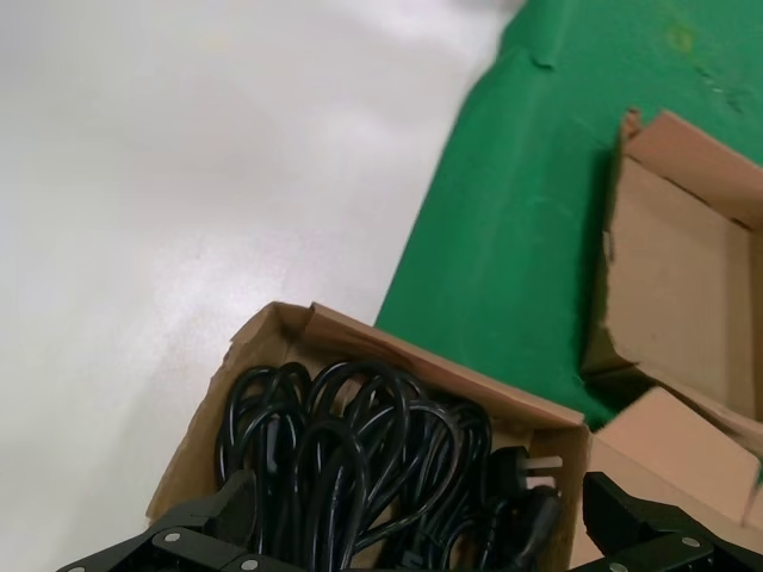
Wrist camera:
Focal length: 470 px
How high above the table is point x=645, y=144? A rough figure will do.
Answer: 24 mm.
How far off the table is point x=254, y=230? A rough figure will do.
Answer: 0 mm.
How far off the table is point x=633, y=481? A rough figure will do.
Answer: 42 mm.
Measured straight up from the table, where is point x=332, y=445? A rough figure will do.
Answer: 42 mm.
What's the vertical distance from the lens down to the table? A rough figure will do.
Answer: 297 mm.
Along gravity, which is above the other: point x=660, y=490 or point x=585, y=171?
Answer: Point x=660, y=490.
